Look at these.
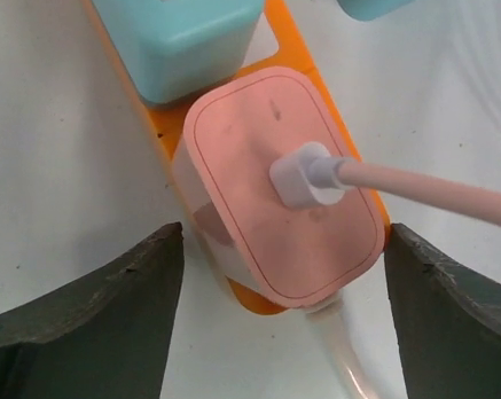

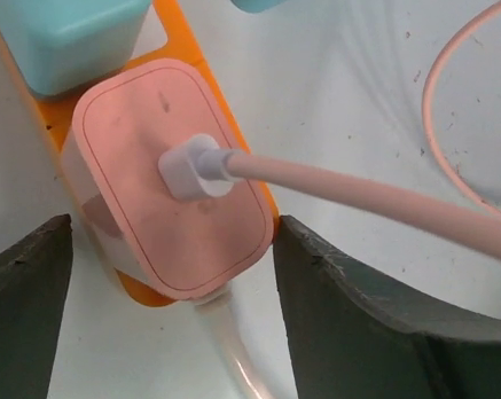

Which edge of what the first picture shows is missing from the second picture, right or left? left
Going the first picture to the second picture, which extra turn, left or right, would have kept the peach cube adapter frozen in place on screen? left
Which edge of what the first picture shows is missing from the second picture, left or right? left
